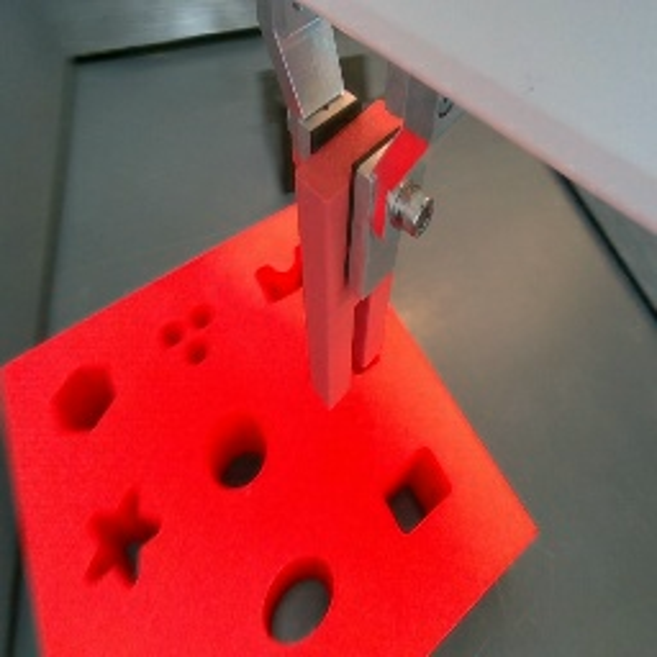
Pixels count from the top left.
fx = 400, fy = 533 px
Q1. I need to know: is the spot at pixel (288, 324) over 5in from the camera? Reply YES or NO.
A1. YES

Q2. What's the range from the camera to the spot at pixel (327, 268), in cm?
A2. 13.1cm

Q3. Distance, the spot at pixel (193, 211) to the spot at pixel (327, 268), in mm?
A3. 282mm

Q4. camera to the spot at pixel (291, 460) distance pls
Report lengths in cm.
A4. 22.6cm

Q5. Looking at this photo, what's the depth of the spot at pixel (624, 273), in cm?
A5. 36.1cm

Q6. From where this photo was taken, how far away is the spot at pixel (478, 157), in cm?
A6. 42.5cm

